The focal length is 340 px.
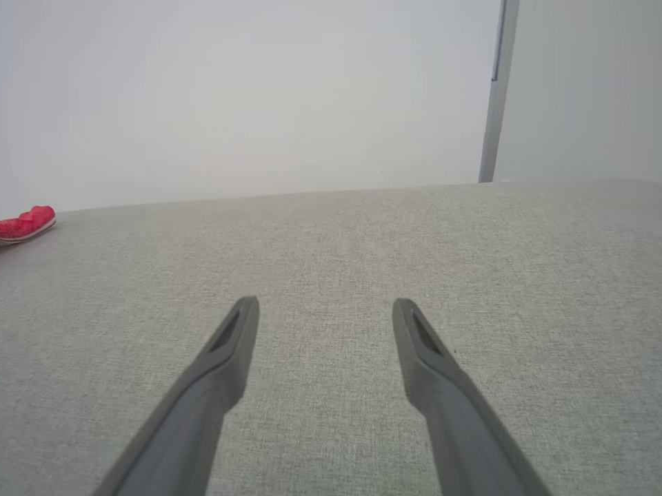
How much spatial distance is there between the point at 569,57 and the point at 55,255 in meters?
0.804

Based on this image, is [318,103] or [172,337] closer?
[172,337]

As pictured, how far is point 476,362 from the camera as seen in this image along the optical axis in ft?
0.644

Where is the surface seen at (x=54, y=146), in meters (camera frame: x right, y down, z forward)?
(-0.585, -0.216, 0.707)

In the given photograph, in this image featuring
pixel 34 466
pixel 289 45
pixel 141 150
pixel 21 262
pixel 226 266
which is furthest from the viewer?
pixel 141 150

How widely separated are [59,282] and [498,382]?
0.388 metres

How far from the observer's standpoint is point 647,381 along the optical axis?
177mm

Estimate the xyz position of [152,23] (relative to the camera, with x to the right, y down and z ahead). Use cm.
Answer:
(-30.0, -37.7, 57.9)

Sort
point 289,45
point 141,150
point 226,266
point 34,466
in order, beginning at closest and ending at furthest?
1. point 34,466
2. point 226,266
3. point 289,45
4. point 141,150

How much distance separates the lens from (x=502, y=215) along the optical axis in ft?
1.113

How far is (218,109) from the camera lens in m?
0.637

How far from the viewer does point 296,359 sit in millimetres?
212

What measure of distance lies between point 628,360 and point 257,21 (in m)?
0.640

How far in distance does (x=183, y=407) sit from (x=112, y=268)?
0.327 metres

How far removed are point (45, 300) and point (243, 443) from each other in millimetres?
258

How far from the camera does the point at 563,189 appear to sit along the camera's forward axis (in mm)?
388

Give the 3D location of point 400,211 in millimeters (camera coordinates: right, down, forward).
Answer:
(75, -39, 370)

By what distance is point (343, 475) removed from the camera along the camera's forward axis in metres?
0.155

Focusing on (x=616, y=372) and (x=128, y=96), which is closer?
(x=616, y=372)

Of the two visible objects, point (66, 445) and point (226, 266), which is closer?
point (66, 445)

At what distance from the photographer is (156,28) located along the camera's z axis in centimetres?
58.2

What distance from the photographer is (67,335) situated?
0.254 meters

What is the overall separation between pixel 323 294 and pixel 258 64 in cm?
49.7
